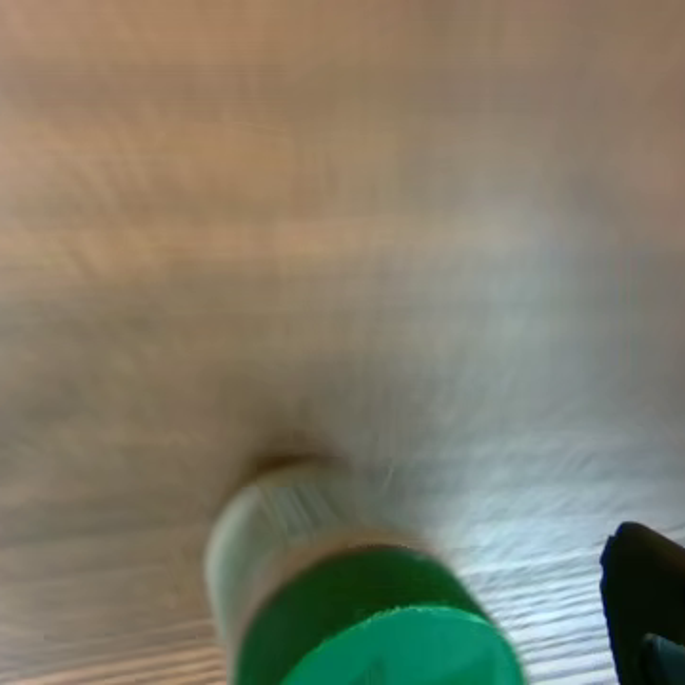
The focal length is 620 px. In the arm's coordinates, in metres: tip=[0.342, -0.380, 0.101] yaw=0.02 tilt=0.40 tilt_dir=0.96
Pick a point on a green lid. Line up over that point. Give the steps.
Green lid: at (373, 619)
Going straight down, the gripper lands at: (204, 402)
Gap right in the image ≈ 0.026 m
Gap up in the image ≈ -0.029 m
Image right, in the arm's axes = (cos(yaw), sin(yaw)) = (cos(0.02), sin(0.02)) = (1.000, 0.020)
Image up, in the arm's axes = (-sin(yaw), cos(yaw)) = (-0.020, 1.000)
Move = gap right × image right + gap up × image up = 0.026 × (1.000, 0.020) + (-0.029) × (-0.020, 1.000) = (0.027, -0.028) m
Target = tip + move = (0.342, -0.380) + (0.027, -0.028) = (0.369, -0.408) m
Length of the move = √(0.027² + (-0.028)²) = 0.039 m
Lined up before moving (within 0.02 m)? 0.039 ≥ 0.02, so no
